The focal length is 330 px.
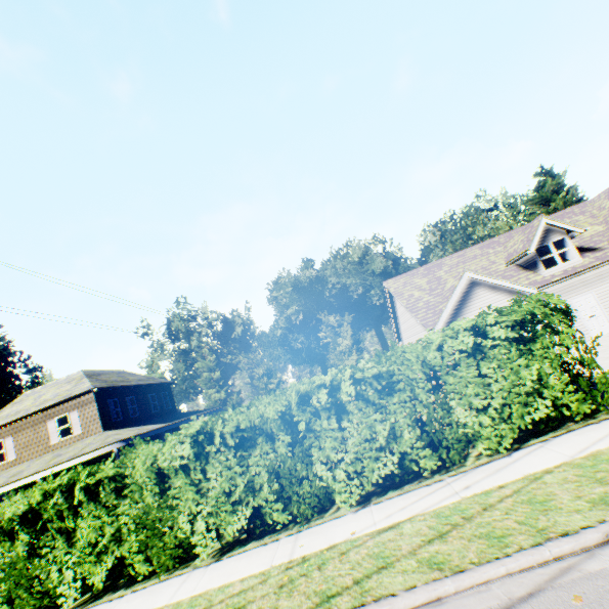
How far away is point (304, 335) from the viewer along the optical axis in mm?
58064

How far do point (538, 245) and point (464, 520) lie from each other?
17.9m

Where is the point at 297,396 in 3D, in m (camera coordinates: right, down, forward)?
(-0.18, 2.38, 8.33)

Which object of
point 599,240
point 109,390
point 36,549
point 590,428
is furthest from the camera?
point 109,390

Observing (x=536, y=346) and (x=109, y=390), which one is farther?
(x=109, y=390)

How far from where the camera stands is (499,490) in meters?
6.00

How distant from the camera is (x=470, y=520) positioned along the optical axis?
5445 millimetres

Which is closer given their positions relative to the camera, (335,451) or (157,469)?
(335,451)

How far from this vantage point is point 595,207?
22.2 meters

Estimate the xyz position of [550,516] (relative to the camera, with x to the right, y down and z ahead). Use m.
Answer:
(3.65, 3.16, 4.82)

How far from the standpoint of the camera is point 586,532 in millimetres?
4246

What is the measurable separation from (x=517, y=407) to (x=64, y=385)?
1109 inches

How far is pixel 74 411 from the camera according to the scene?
72.0 feet

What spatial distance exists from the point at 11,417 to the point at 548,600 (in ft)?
99.4

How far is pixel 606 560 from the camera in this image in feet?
12.7

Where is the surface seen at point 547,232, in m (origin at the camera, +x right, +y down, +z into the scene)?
(13.53, -3.95, 18.48)

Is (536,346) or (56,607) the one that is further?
(56,607)

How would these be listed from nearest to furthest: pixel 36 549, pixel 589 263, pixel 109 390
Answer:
pixel 36 549, pixel 589 263, pixel 109 390

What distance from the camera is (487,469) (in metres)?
7.03

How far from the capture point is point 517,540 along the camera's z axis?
4.57 metres

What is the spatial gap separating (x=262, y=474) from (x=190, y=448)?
6.37 ft

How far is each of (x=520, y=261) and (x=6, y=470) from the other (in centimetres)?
3560

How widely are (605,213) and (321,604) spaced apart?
85.8 ft
